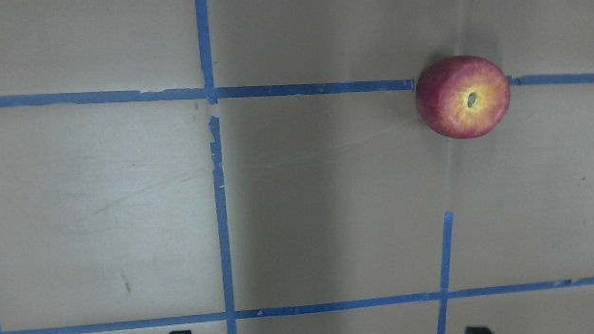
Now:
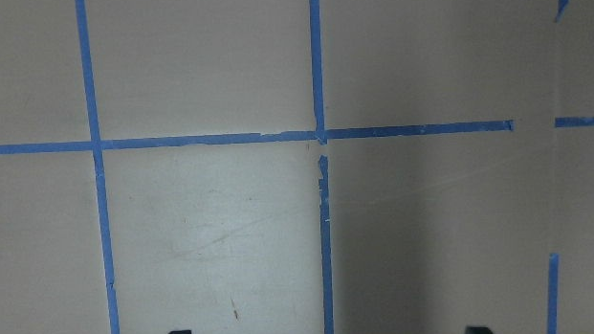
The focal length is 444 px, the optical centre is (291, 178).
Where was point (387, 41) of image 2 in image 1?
out of view
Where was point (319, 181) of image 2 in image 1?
[211, 144]
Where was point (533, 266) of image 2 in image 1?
[429, 225]
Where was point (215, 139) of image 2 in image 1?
[86, 98]
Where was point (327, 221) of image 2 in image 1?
[222, 187]
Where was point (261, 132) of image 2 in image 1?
[140, 90]
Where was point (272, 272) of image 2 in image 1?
[164, 242]
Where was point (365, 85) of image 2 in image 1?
[259, 37]
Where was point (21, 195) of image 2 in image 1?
out of view
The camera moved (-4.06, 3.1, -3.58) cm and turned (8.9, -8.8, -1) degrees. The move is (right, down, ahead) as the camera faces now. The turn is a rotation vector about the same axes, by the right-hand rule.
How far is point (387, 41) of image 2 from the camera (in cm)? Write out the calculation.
Match in image 1: out of view, so can't triangulate
Depth: about 44.4 cm
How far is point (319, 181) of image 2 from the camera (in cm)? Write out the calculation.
Match in image 1: (211, 144)
Lens distortion: small
Without the rotation = (211, 144) rotated by (-8.9, 8.8, 1) degrees = (280, 212)
Disparity in x = 280 - 319 = -39 px
Pixels from centre = 280 - 291 = -11 px
Depth = (focal length * move right - pixels from centre * move ahead) / disparity = (444 * (-4.06) - (-11) * (-3.58)) / (-39) = (-1802.64 - 39.38) / (-39) = -1842.02 / (-39) = 47.2 cm
